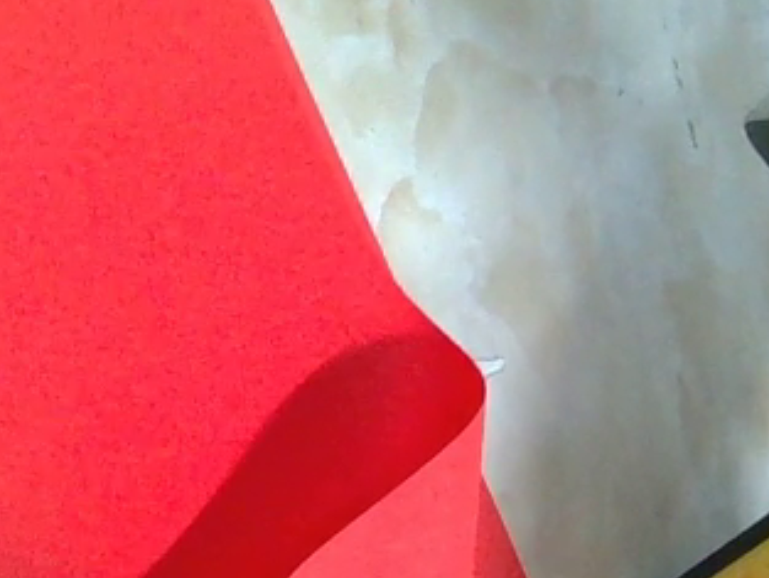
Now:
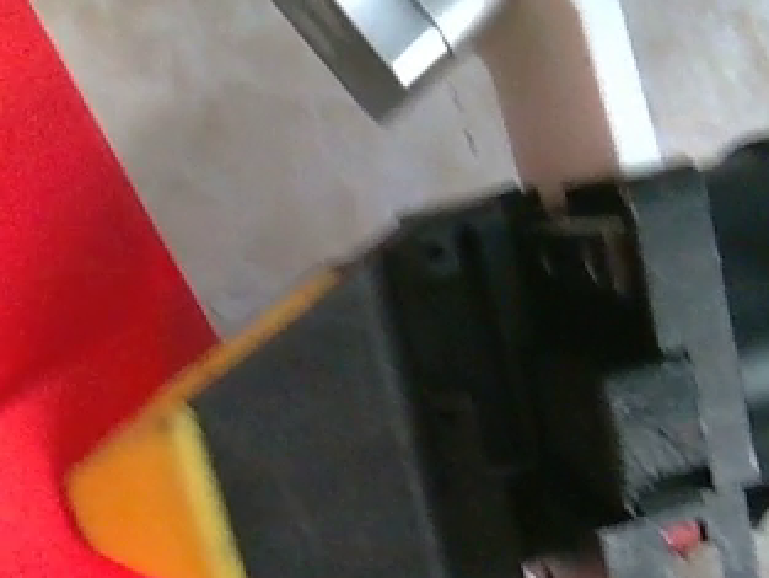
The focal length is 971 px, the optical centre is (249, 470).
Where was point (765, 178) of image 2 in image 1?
moved
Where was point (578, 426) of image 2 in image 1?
out of view
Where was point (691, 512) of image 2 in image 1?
out of view
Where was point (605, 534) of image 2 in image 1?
out of view
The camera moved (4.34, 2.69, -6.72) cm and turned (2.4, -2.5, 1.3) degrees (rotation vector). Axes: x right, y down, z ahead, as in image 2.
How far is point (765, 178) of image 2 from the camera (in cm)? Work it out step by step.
In image 1: it moved, so can't triangulate
Depth ≈ 15.4 cm
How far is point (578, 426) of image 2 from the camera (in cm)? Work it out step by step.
In image 1: out of view, so can't triangulate
Depth ≈ 13.6 cm
